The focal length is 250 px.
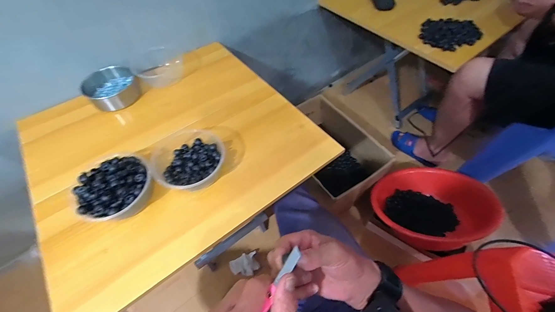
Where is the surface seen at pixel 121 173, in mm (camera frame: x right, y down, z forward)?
(-284, 32, 449)

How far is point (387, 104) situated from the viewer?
117.6 centimetres

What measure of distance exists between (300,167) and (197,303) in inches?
23.12

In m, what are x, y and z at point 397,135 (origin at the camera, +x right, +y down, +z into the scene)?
(0.506, -0.085, 1.041)

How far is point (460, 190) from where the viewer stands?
0.764 m

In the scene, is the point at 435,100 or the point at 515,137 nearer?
the point at 515,137

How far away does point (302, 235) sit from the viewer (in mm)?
326

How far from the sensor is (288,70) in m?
1.061

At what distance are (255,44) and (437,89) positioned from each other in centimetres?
77.9

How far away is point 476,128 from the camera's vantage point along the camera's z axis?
1.002m

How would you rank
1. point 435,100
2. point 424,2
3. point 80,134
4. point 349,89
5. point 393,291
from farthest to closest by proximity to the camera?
1. point 349,89
2. point 435,100
3. point 424,2
4. point 80,134
5. point 393,291

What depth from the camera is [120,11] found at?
0.725 meters

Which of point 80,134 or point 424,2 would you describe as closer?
point 80,134

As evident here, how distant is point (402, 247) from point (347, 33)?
878 millimetres

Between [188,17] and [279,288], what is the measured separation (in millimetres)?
810

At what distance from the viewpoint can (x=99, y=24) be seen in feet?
2.364

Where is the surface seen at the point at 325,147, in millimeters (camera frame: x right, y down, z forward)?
(108, -18, 560)

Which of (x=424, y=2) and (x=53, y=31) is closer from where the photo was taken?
(x=53, y=31)

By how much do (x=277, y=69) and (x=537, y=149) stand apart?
848mm

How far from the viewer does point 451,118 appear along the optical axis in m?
0.819

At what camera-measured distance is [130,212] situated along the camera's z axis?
459 mm

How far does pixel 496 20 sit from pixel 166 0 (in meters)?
0.964

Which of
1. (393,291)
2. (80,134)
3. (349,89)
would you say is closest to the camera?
(393,291)
